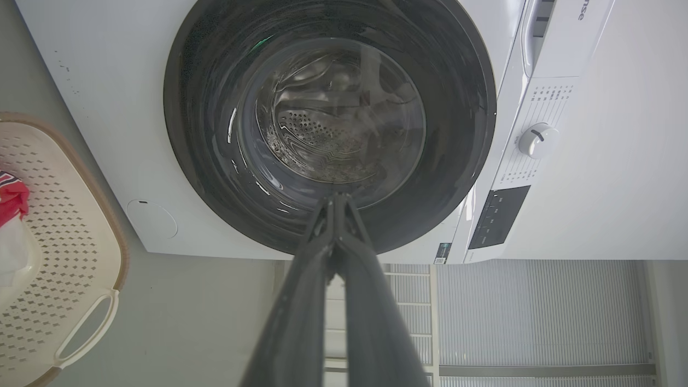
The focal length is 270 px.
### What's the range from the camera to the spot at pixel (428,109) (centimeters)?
about 39.2 cm

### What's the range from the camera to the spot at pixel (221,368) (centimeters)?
about 104.8 cm

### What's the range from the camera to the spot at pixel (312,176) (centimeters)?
about 54.3 cm

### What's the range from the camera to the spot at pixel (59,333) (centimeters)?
about 34.2 cm

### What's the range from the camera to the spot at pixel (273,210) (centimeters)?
about 50.2 cm

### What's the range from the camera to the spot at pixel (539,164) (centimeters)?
about 47.8 cm

